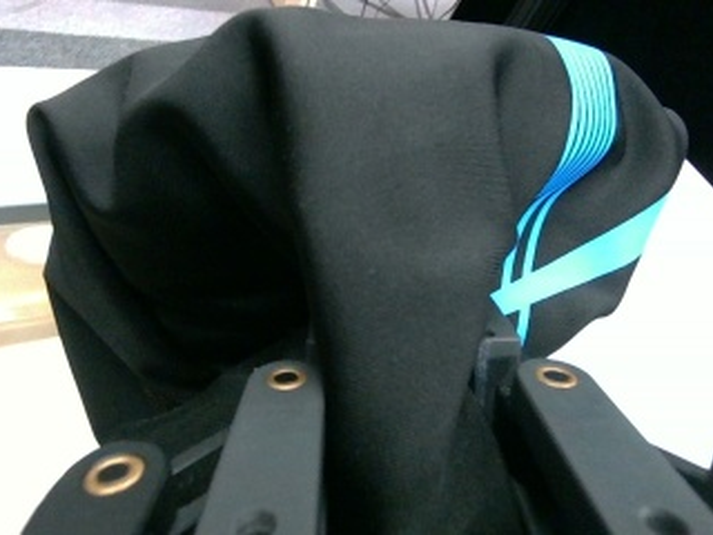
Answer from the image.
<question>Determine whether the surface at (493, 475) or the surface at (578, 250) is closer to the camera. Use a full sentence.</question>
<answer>Between the surface at (578, 250) and the surface at (493, 475), the nearer to the camera turns out to be the surface at (493, 475).</answer>
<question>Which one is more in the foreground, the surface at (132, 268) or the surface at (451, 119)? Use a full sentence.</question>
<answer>In the depth comparison of the surface at (132, 268) and the surface at (451, 119), the closer one is the surface at (451, 119).</answer>
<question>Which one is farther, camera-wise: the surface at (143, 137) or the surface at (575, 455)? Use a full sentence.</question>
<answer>Between the surface at (143, 137) and the surface at (575, 455), the one lying at greater depth is the surface at (143, 137).</answer>
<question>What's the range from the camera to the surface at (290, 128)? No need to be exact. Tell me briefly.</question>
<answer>The scene depth at the surface at (290, 128) is 7 cm.</answer>
